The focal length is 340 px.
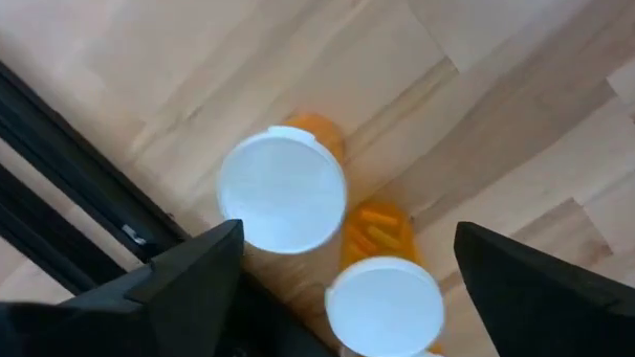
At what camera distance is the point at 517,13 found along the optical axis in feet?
0.511

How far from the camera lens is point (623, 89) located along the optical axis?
0.161 metres

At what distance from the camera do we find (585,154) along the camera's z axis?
17.4 cm

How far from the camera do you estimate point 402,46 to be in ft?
0.547

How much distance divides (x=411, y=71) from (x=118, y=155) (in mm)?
174

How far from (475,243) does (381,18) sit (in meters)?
0.120

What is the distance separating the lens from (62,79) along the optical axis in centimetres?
19.2

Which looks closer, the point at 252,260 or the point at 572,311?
the point at 572,311

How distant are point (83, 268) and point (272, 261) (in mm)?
121

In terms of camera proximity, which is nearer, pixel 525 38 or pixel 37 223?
pixel 525 38

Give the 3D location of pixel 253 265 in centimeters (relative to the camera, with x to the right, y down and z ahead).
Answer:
(-4.2, 5.6, 22.1)

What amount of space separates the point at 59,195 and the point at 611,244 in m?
0.331

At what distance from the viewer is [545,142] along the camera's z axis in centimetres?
17.5

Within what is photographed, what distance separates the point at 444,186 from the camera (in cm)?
18.9

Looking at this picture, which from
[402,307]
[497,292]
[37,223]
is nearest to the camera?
[497,292]

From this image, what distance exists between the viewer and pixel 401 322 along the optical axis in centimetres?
14.8

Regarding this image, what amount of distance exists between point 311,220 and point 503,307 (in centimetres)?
7.6

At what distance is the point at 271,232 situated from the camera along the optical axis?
0.145 m

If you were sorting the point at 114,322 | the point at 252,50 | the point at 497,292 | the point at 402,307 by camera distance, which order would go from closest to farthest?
1. the point at 114,322
2. the point at 497,292
3. the point at 402,307
4. the point at 252,50

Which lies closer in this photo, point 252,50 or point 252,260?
point 252,50

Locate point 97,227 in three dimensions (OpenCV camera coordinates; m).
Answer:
(-0.140, 0.031, 0.217)

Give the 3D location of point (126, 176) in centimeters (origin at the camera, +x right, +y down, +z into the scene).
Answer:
(-11.4, -0.1, 20.4)

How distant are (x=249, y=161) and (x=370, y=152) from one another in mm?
80
